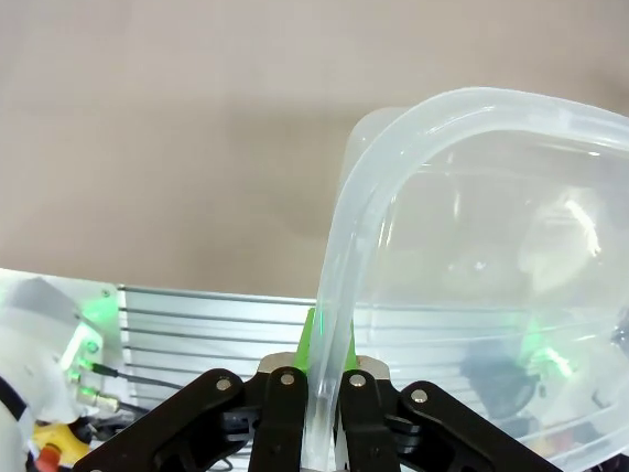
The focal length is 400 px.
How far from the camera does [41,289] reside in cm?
41.9

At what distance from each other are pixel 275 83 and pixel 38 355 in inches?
14.95

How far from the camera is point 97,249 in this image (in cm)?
29.6

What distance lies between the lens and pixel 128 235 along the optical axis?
0.968 feet

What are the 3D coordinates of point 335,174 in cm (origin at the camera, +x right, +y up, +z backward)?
(1.6, 4.6, -30.0)

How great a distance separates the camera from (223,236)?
30.6 centimetres

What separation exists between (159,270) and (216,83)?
6.11 inches

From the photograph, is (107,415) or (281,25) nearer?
(281,25)

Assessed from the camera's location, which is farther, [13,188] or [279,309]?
[279,309]

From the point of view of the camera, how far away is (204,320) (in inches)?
19.04

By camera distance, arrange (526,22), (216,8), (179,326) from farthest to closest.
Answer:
(179,326)
(526,22)
(216,8)

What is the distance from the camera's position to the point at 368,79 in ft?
0.92

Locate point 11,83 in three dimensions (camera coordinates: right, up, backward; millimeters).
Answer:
(-242, 123, -237)

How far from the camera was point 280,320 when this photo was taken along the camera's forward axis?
497mm

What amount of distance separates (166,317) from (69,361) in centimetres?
13.8

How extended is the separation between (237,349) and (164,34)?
0.39 metres

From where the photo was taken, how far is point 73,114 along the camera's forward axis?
0.26 meters

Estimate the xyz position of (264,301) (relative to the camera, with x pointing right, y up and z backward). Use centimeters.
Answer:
(-6.1, -8.1, -48.5)

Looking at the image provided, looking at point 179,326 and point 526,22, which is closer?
point 526,22

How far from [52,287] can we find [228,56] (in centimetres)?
37.7

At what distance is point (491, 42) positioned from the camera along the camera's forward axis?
0.28m

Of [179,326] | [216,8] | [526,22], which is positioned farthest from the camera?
[179,326]

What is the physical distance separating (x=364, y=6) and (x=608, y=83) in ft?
0.86
